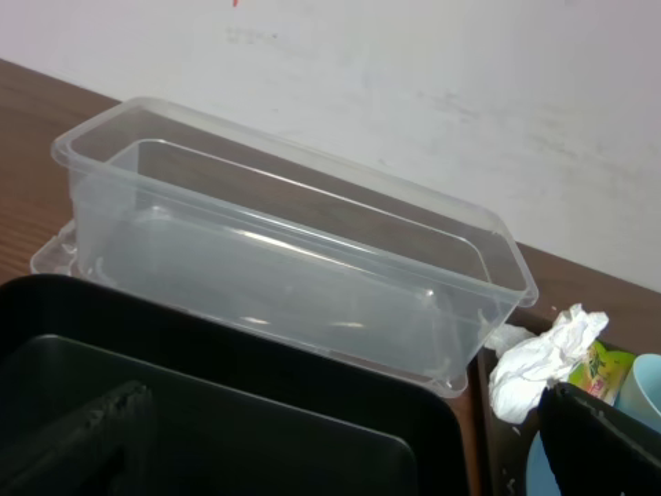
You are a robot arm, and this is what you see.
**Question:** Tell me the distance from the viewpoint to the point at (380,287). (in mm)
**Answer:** 294

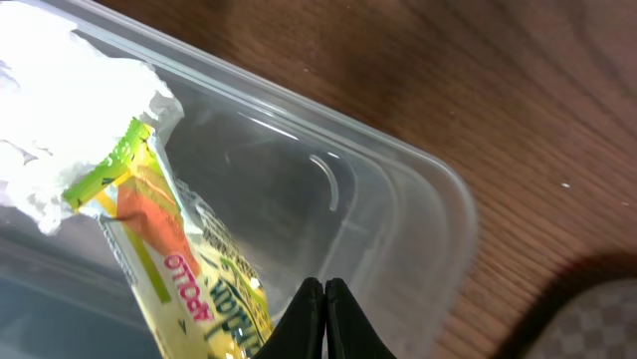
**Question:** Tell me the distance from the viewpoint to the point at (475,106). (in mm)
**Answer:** 176

